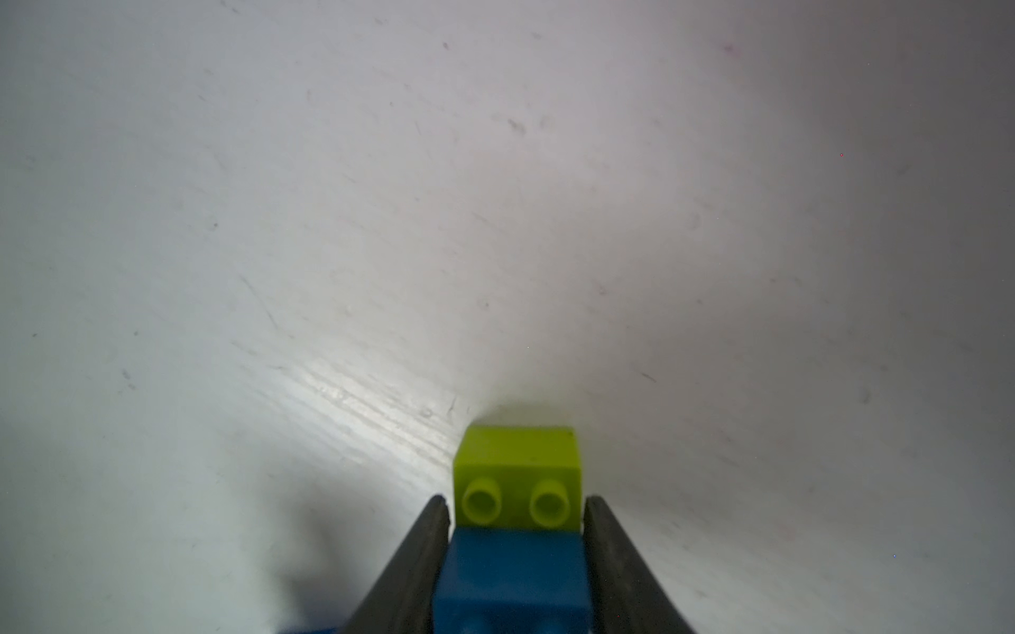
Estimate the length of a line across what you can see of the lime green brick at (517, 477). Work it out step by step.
Actual size ≈ 3.1 cm
Endpoints: (453, 475), (581, 480)
Size in the image = √((581 - 453)² + (480 - 475)²) = 128 px
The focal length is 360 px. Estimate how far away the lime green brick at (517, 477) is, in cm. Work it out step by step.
Distance from the camera = focal length · actual size / size in the image = 360 · 3.1 / 128 = 8.7 cm
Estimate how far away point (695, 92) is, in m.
0.09
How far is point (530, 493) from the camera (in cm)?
8.5
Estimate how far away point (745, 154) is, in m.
0.09
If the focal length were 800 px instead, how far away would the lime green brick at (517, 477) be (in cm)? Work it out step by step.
Distance from the camera = focal length · actual size / size in the image = 800 · 3.1 / 128 = 19.4 cm
